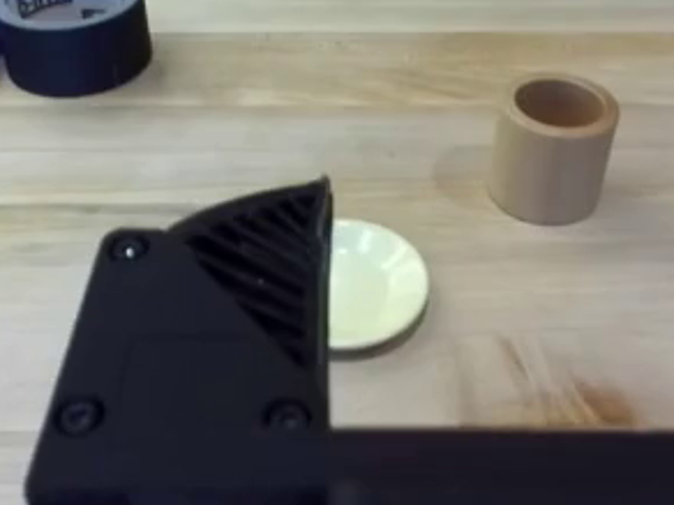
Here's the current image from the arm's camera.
The tan cup is approximately 6 cm in width.
Going straight from the tan cup at (552, 151) to the pale-yellow plate at (368, 284) covers 11 cm.
The tan cup appears at a camera distance of 40 cm.
